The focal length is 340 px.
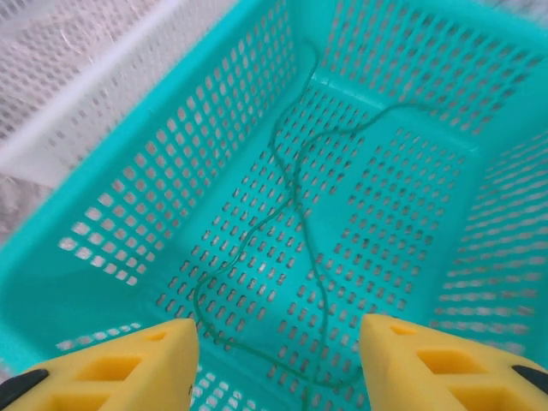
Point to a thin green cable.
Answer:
(295, 198)

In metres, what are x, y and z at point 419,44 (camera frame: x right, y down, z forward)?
(0.122, -0.136, 0.280)

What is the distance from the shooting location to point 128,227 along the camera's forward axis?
0.721 ft

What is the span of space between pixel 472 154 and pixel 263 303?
0.235 metres

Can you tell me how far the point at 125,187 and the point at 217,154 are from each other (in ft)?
0.294

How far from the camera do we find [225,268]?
26.5 cm

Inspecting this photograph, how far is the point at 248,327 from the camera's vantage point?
249 millimetres

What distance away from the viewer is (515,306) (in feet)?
0.596

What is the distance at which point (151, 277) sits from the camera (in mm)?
257

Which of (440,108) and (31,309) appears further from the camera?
(440,108)

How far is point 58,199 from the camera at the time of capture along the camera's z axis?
0.176m

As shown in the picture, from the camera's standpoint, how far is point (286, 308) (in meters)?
0.255

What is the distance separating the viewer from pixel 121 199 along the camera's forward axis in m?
0.206

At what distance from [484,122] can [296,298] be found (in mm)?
228

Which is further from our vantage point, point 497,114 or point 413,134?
point 413,134

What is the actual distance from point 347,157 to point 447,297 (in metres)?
0.143

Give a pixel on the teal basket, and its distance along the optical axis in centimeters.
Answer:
[197,111], 23.5 centimeters

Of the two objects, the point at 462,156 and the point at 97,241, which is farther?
the point at 462,156

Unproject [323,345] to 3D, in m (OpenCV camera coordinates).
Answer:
(0.035, 0.102, 0.243)
